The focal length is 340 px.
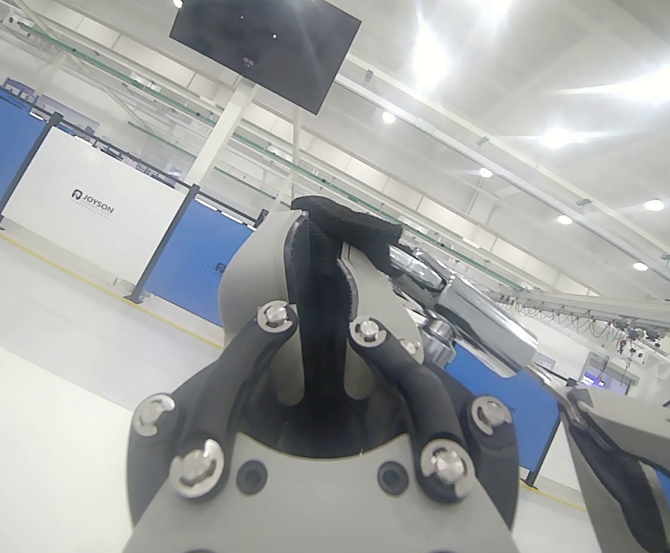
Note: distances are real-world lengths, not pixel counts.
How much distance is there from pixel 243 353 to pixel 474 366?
3812 mm

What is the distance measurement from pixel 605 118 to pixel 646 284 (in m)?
3.695

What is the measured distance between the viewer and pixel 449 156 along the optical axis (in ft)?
17.088

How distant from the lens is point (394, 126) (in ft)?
16.715

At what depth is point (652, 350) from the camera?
6181 mm

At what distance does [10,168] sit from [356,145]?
4.489 metres

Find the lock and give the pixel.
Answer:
(478, 314)

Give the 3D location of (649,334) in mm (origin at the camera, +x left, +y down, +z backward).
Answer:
(-5834, 1093, -6110)

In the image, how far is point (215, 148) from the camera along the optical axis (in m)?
3.951

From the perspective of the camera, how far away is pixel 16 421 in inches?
15.84

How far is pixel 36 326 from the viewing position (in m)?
1.793

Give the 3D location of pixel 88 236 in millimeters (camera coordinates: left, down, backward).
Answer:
(2268, -357, -2930)

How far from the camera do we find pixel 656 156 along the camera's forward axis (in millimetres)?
4035

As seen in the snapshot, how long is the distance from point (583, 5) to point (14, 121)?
5.720 m

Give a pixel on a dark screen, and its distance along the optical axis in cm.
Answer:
[265, 24], 307.0 cm

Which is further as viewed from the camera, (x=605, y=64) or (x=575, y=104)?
(x=575, y=104)

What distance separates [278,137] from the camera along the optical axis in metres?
5.607

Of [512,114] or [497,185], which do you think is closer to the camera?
[512,114]

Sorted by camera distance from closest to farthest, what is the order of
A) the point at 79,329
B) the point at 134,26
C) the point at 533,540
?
the point at 79,329, the point at 533,540, the point at 134,26
